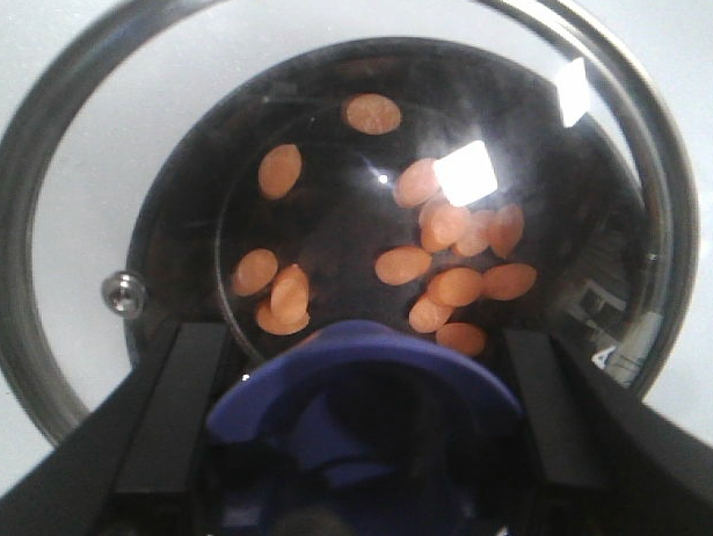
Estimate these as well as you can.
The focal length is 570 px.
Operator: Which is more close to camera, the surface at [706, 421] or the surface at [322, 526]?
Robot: The surface at [322, 526]
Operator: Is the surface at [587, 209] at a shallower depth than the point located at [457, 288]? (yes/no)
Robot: Yes
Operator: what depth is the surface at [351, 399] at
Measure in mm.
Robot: 98 mm
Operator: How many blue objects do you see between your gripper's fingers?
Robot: There is one blue object between my gripper's fingers.
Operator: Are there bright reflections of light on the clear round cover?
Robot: Yes, bright reflections show on the clear cover.
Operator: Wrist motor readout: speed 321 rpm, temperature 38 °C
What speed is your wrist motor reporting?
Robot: My wrist motor is reporting a speed of 321 rpm.
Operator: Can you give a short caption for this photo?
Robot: Orange oval pieces under a clear round lid
